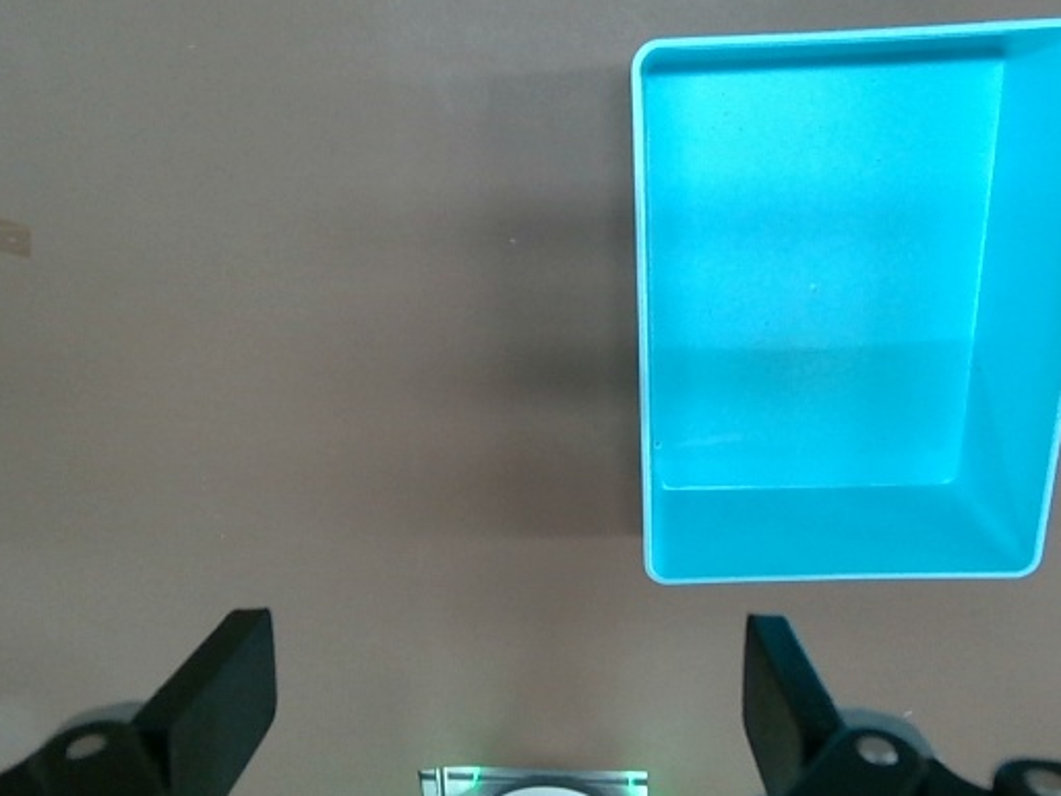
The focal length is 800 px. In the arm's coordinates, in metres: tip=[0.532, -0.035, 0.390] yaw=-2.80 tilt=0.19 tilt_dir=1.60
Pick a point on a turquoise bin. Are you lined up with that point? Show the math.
Turquoise bin: pixel (869, 201)
Where the gripper would land: (581, 262)
Gap right in the image ≈ 0.187 m
Gap up in the image ≈ 0.041 m
Image right, in the arm's axes = (cos(yaw), sin(yaw)) = (cos(-2.80), sin(-2.80)) = (-0.942, -0.335)
Image up, in the arm's axes = (-sin(yaw), cos(yaw)) = (0.335, -0.942)
Move = gap right * image right + gap up * image up = 0.187 * (-0.942, -0.335) + 0.041 * (0.335, -0.942) = (-0.162, -0.101) m
New position = tip + move = (0.532, -0.035) + (-0.162, -0.101) = (0.370, -0.136) m
Length of the move = sqrt((-0.162)^2 + (-0.101)^2) = 0.191 m
Lined up (within 0.02 m)? 0.191 >= 0.02, so no
